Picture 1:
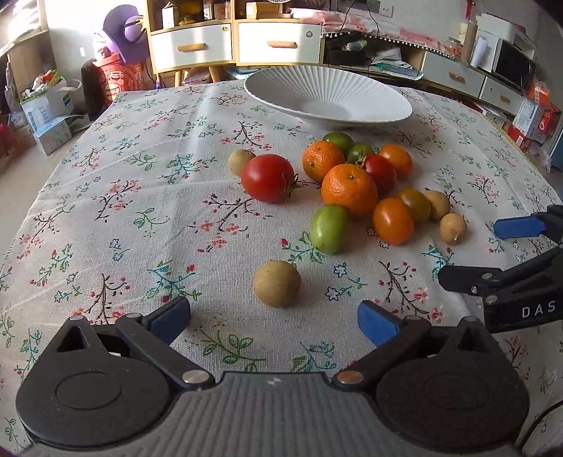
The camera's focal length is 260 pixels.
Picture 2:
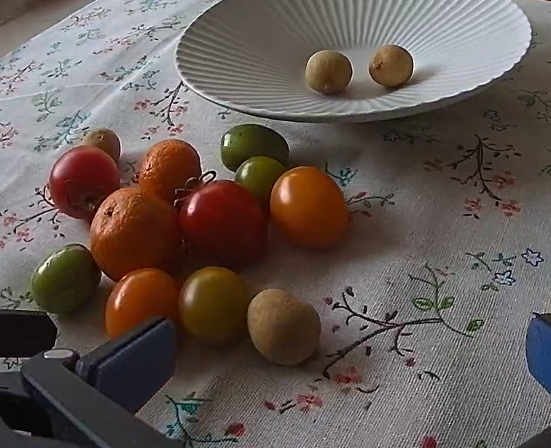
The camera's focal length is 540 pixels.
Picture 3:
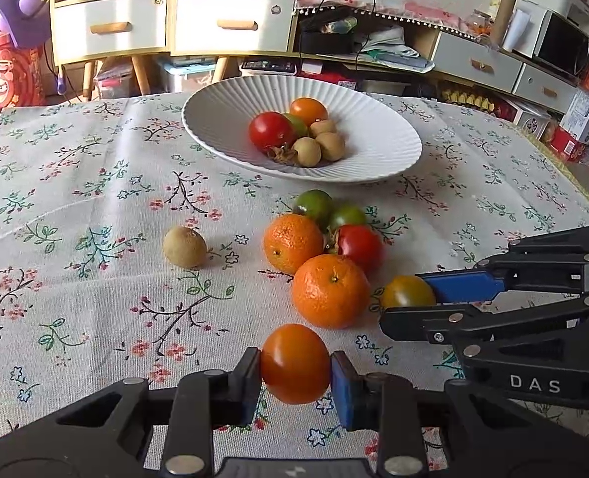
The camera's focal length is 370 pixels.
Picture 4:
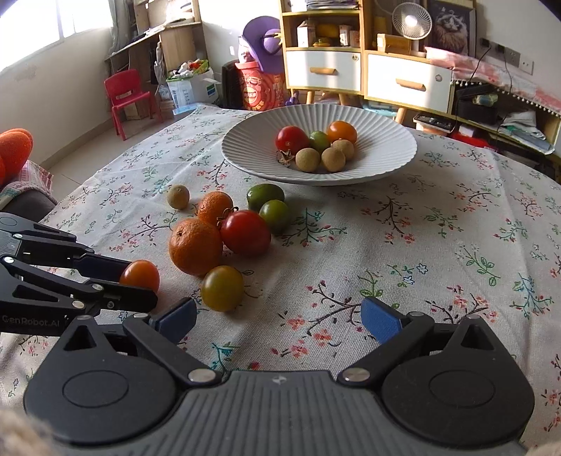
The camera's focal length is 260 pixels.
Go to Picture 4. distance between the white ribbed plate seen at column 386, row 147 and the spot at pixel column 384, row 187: 48 mm.
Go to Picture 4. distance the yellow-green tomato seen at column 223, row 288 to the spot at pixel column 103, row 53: 2644 mm.
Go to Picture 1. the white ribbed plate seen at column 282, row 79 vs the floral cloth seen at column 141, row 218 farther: The white ribbed plate.
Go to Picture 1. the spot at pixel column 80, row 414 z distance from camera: 36 mm.
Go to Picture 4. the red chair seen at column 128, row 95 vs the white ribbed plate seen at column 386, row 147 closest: The white ribbed plate.
